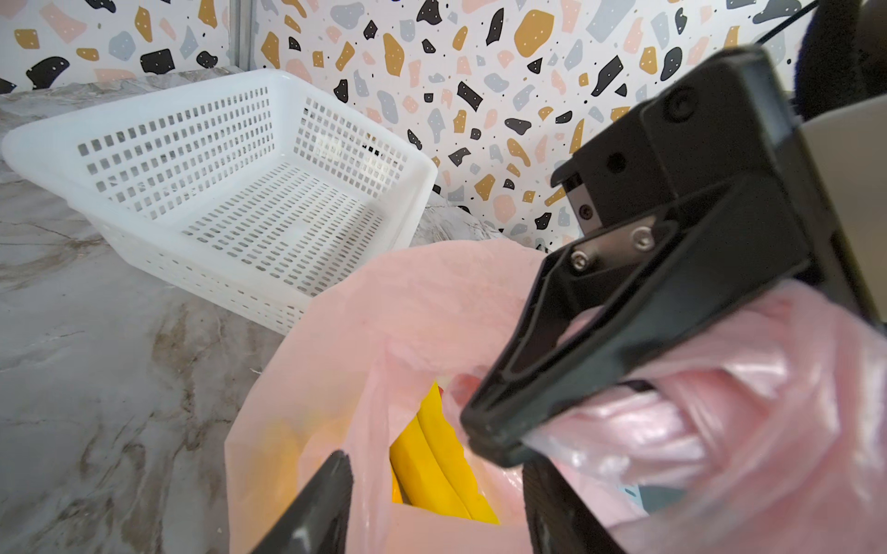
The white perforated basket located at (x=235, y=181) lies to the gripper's left.
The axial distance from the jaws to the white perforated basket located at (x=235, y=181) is 349 mm.
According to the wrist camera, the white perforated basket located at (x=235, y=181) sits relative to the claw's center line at 23 mm up.
